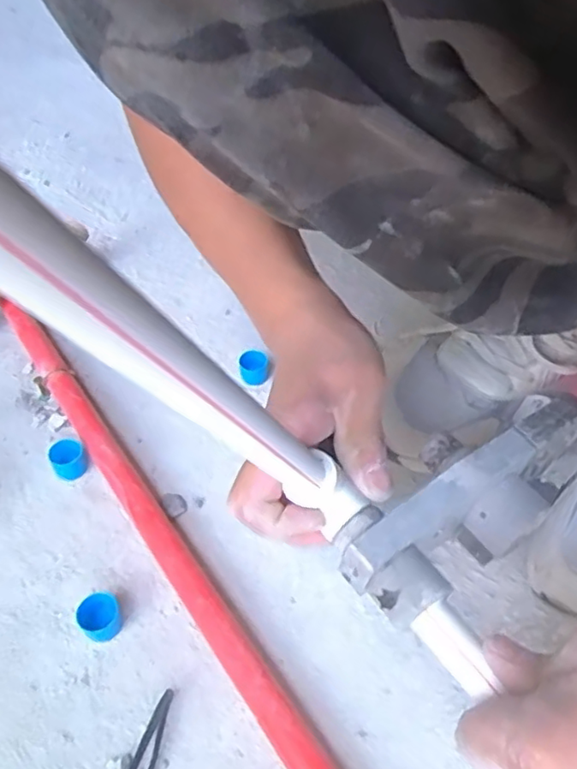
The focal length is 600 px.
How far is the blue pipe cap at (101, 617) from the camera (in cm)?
35.4
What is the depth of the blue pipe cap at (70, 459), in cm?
43.2
